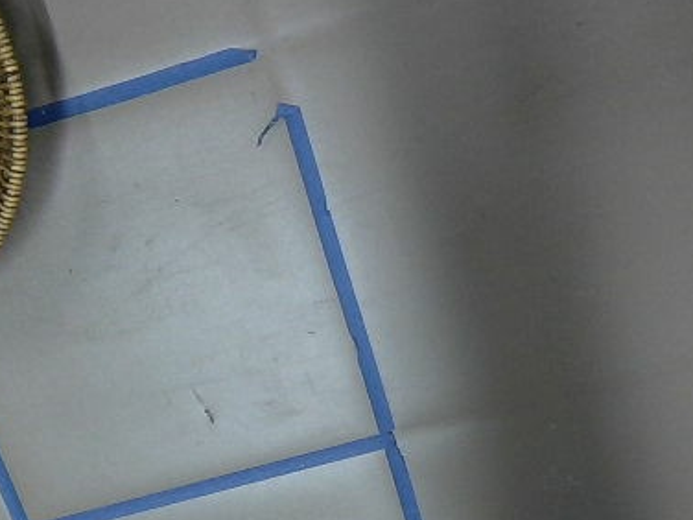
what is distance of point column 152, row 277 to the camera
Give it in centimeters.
I'd estimate 50.6 cm.
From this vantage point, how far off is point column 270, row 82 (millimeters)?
It's 475 mm away.
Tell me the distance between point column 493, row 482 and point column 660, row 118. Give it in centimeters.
Looks like 23.8 cm.
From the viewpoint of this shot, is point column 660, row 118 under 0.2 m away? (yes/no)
No
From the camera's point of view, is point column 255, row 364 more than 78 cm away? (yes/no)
No
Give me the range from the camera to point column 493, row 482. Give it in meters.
About 0.529 m.
